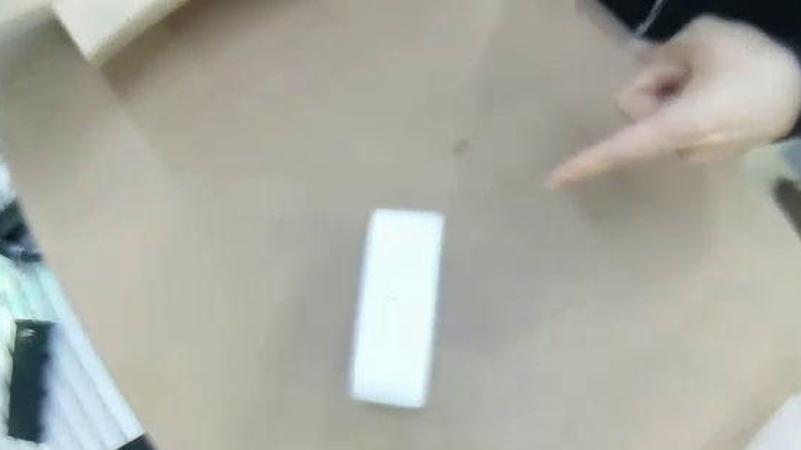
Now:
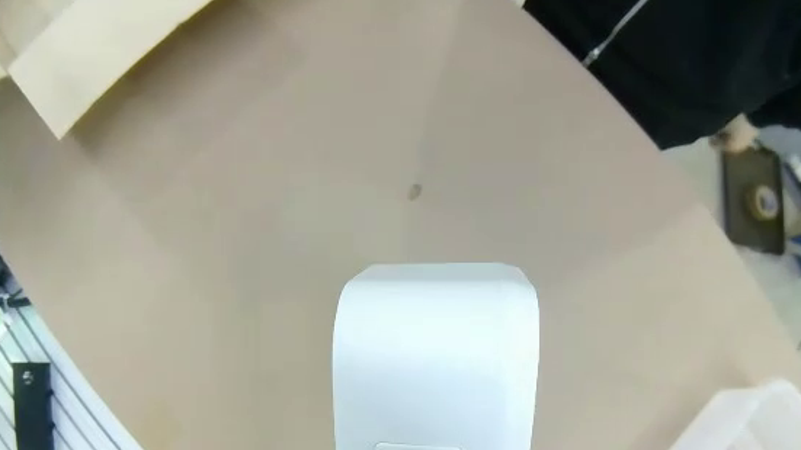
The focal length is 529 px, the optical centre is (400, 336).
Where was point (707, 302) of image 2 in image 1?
[776, 296]
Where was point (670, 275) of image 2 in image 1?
[738, 261]
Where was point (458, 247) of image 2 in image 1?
[506, 207]
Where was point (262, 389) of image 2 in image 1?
[270, 348]
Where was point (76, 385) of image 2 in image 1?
[80, 349]
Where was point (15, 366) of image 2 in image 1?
[18, 323]
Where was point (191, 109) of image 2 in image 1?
[229, 55]
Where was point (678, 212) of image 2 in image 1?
[744, 196]
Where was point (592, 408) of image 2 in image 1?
[651, 403]
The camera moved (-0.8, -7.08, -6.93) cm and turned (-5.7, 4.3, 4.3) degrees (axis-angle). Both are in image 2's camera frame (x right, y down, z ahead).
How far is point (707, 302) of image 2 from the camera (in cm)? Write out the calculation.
In image 1: (776, 296)
Lens distortion: too large to triangulate
Depth ≈ 50.6 cm
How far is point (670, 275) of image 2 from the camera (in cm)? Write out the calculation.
In image 1: (738, 261)
Lens distortion: too large to triangulate
Depth ≈ 50.2 cm
